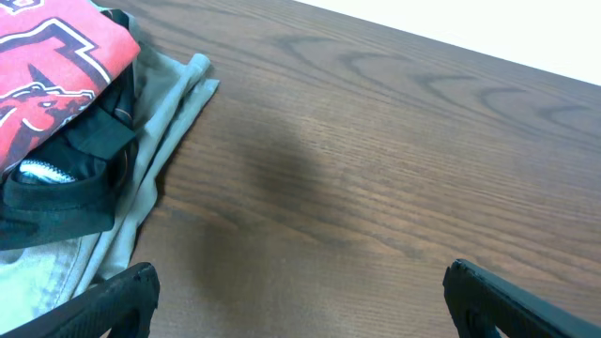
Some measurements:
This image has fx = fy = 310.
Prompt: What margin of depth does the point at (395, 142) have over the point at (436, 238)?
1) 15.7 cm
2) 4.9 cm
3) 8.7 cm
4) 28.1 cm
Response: 2

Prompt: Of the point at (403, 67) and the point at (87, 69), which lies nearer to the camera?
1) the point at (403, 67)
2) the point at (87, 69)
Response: 2

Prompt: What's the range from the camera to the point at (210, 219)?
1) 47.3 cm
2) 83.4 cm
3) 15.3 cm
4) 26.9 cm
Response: 4

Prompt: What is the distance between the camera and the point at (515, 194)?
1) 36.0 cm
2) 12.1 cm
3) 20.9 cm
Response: 1

